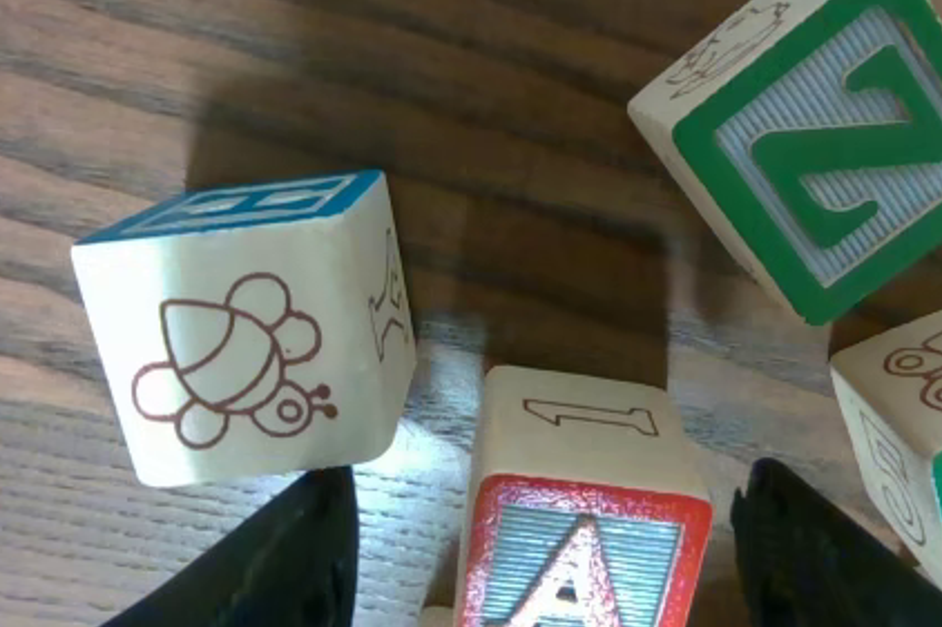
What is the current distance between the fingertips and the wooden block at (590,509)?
About 0.4 in

